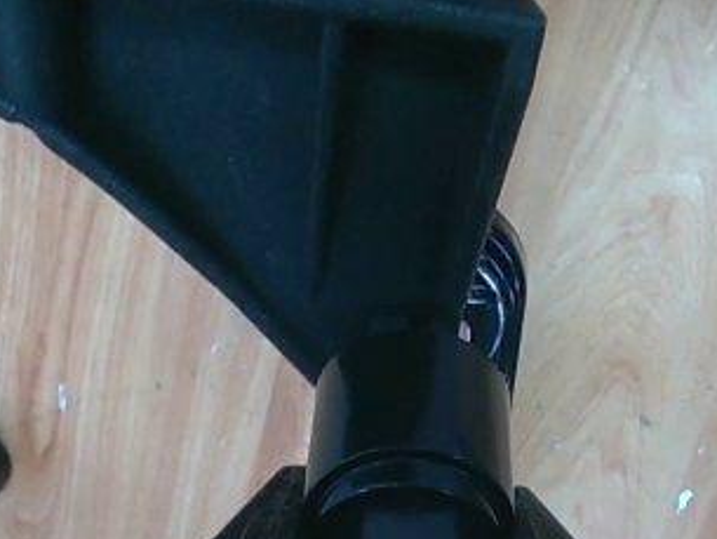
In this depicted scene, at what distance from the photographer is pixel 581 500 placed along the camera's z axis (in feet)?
0.895

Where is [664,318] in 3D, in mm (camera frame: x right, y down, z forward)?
(89, 14, 262)

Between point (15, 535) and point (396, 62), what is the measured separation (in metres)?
0.294

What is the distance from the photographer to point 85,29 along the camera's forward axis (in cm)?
12.1

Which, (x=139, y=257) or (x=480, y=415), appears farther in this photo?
(x=139, y=257)

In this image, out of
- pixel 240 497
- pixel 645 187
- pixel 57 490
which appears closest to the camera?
pixel 645 187

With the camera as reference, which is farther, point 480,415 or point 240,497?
point 240,497

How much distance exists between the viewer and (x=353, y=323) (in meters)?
0.142

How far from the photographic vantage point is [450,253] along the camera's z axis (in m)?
0.134

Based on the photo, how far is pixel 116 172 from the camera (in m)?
0.126

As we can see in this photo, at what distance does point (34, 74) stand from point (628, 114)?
0.188 metres

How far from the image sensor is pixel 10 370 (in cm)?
34.4

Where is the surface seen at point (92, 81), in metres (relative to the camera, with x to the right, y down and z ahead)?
(-0.034, -0.024, 0.124)

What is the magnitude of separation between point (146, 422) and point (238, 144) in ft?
0.712

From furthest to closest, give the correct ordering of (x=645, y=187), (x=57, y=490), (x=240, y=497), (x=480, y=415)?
1. (x=57, y=490)
2. (x=240, y=497)
3. (x=645, y=187)
4. (x=480, y=415)

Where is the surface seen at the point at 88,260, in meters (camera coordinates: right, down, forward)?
(-0.094, -0.003, 0.330)

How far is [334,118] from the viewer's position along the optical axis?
12.4 cm

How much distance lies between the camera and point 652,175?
0.861ft

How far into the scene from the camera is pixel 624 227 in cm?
26.6

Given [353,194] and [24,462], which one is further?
[24,462]

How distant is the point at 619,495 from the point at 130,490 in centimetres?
17.2

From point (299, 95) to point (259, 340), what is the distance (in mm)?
191

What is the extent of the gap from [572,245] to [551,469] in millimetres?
68
